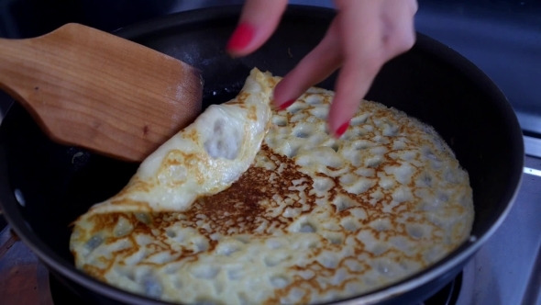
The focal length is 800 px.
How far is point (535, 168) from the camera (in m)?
0.478
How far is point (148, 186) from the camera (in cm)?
40.3
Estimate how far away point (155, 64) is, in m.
0.443
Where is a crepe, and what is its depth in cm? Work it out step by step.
Position in the image: (199, 155)
Edge pixels: (91, 212), (270, 95)
Size in the image = sqrt((270 - 91)**2 + (212 - 95)**2) = 214 px
Real size ~ 11.5 cm
Distance = focal length * real size / size in the image = 800 * 11.5 / 214 = 43.0 cm
